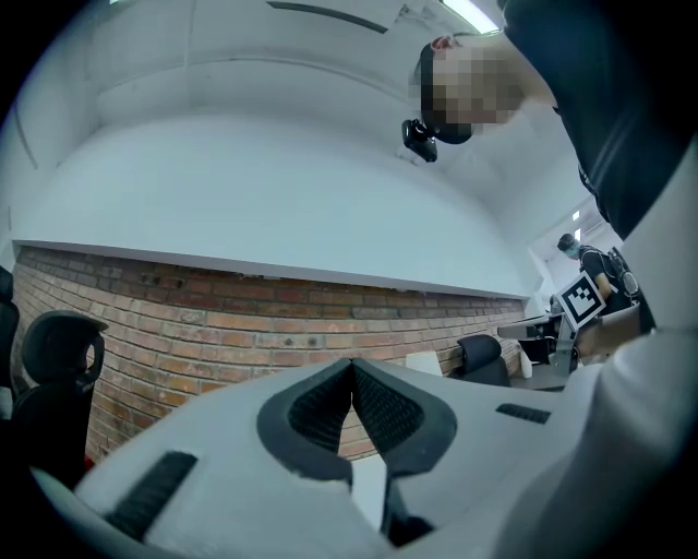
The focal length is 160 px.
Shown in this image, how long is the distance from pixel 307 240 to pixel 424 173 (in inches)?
62.34

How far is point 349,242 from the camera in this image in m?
0.651

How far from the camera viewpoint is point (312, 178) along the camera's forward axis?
75.0 cm

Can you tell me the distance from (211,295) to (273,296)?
0.237 meters

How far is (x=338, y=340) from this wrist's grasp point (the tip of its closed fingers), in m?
0.538

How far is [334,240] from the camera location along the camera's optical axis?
2.057ft

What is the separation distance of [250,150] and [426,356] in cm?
130.3

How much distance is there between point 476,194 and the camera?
6.755ft

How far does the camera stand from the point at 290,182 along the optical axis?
26.94 inches

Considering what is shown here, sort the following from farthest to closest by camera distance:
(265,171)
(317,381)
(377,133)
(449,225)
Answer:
1. (377,133)
2. (449,225)
3. (265,171)
4. (317,381)

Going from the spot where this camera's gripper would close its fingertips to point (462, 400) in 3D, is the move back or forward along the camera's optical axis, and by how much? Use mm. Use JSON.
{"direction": "back", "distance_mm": 58}

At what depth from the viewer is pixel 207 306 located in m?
0.480

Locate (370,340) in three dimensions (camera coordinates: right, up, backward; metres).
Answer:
(0.087, -0.260, -0.657)

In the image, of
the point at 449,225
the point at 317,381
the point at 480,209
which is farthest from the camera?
the point at 480,209

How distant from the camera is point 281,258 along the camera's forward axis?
0.518 metres

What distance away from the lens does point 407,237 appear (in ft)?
2.669

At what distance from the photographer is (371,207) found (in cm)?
81.0

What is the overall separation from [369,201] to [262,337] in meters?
0.804

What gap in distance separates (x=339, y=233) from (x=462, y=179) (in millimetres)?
2384

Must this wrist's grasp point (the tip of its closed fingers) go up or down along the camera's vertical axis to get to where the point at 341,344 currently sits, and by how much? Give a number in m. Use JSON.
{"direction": "down", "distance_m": 0.205}

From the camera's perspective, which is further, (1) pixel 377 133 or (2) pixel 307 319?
(1) pixel 377 133

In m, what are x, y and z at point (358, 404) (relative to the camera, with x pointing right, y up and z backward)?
(0.006, -0.086, -0.096)

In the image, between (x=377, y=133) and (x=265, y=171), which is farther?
(x=377, y=133)

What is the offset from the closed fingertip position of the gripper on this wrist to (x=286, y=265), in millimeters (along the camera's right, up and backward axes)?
(-213, 92, -406)

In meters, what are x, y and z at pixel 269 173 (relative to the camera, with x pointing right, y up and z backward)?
(-0.379, 0.501, -0.667)

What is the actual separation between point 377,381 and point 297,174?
907mm

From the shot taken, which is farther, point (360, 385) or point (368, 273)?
point (368, 273)
